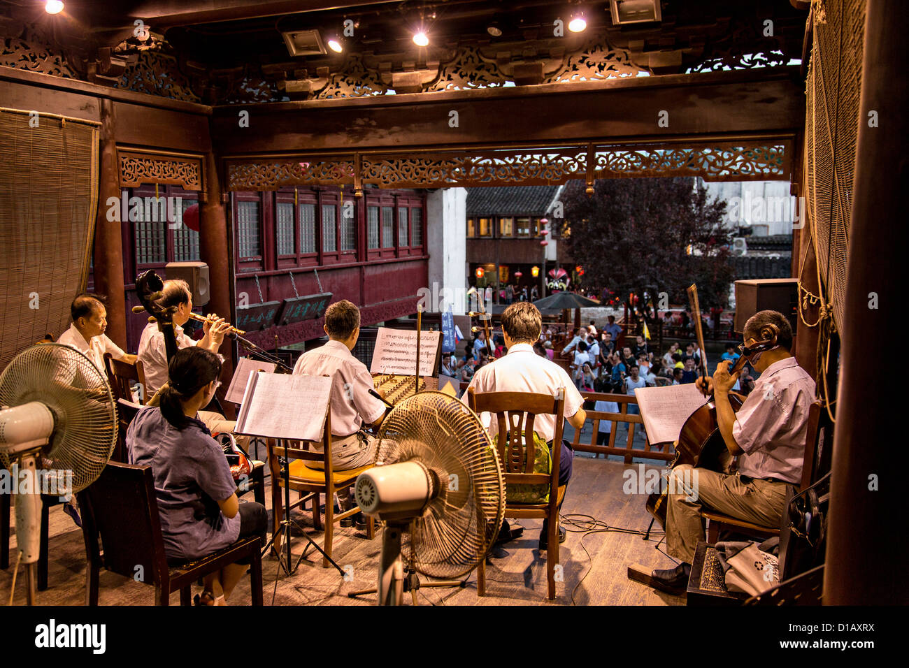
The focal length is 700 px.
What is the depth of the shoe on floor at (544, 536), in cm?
457.0
